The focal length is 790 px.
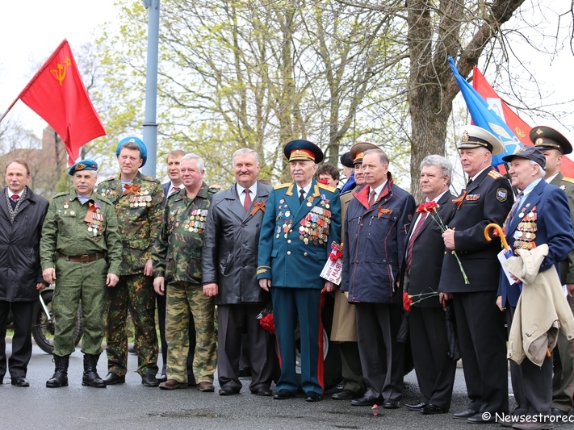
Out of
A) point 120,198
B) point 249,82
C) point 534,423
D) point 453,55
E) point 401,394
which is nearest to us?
point 534,423

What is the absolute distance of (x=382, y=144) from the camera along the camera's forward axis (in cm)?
1939

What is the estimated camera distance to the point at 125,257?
26.8 feet

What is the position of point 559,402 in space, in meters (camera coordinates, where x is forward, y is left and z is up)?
(6.40, -2.21, -1.52)

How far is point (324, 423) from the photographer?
6144 mm

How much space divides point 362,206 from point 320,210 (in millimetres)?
521

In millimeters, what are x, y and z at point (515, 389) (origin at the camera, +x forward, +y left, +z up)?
(5986, -1738, -1326)

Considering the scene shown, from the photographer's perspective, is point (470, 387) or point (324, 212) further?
point (324, 212)

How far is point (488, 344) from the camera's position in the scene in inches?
245

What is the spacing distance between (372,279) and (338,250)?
619 millimetres

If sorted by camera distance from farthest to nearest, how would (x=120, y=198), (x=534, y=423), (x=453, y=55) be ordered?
(x=453, y=55) > (x=120, y=198) > (x=534, y=423)

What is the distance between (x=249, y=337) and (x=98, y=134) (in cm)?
325

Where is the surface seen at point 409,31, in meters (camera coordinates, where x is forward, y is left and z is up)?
(12.12, -1.89, 2.82)

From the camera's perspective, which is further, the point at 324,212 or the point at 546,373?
the point at 324,212

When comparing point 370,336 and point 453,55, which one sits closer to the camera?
point 370,336

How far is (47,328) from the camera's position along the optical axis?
11513 millimetres

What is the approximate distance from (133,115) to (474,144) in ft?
59.4

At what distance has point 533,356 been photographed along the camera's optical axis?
18.6 ft

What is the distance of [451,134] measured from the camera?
2026 cm

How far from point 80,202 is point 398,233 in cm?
329

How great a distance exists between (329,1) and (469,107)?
210 inches

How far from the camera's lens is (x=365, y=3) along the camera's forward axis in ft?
39.1

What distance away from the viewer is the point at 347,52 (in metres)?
13.2
